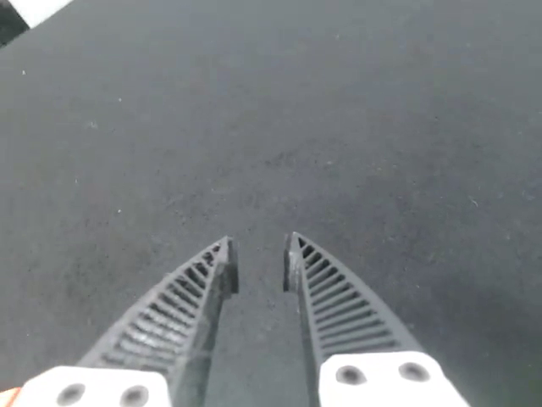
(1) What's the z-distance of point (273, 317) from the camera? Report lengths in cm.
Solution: 19.3 cm
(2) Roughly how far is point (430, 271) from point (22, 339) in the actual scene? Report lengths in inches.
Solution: 8.8 in
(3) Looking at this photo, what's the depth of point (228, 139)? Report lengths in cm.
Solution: 25.2 cm
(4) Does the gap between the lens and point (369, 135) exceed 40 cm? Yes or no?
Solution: No
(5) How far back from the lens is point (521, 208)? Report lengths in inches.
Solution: 7.6 in
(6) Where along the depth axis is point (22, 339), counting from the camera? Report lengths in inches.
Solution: 8.5 in
